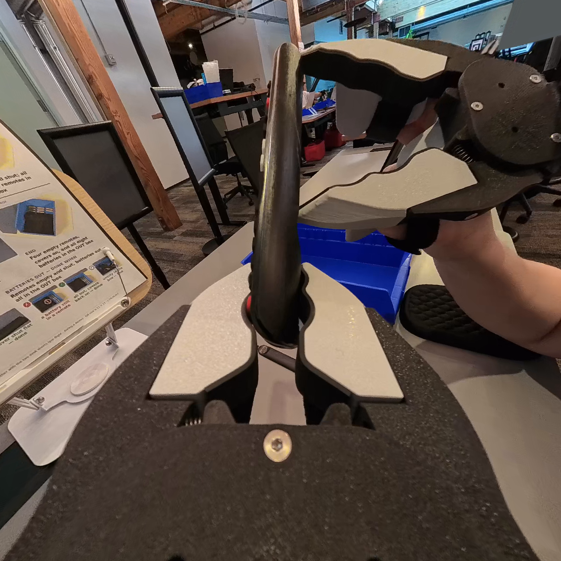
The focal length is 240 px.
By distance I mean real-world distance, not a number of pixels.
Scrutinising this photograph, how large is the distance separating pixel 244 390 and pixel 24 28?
5.191 metres

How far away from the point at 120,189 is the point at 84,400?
71.9 cm

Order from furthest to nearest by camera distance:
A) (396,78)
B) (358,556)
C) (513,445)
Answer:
(513,445) → (396,78) → (358,556)

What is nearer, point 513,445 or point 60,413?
point 513,445

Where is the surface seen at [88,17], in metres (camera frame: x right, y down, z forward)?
(-2.868, -3.922, 3.509)

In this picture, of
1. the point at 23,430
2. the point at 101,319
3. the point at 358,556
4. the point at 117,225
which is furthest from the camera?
the point at 117,225

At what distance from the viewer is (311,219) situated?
12.3 cm

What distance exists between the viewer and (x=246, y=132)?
132.0cm

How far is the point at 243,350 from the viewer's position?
75mm

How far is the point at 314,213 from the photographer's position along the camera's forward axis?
0.398ft

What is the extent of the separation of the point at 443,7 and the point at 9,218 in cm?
786.9

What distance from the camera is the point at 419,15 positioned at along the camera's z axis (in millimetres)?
4891

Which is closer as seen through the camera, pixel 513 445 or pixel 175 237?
pixel 513 445

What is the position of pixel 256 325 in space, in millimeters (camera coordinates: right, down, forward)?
(-9, 17, 87)

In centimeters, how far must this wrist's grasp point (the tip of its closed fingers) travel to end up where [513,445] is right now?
34.1

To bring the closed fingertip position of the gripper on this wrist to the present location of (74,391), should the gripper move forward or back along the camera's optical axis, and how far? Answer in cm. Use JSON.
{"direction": "forward", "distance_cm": 26.7}

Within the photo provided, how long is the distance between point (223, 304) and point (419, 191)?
0.109m

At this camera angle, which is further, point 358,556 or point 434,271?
point 434,271

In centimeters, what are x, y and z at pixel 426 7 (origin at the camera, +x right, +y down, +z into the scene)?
(296.9, -557.1, 479.7)

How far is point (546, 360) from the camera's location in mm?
322

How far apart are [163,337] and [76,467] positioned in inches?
1.43

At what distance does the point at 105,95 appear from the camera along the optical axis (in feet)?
7.282

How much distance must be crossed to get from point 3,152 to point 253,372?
1.549ft

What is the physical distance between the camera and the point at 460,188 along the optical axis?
11.7cm

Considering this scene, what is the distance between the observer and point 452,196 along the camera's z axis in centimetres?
11.6

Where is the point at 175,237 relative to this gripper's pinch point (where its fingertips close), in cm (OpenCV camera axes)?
(-126.3, -50.8, 269.5)

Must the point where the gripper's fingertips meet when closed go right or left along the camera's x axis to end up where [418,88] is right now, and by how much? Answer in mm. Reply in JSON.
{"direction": "right", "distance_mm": 83}
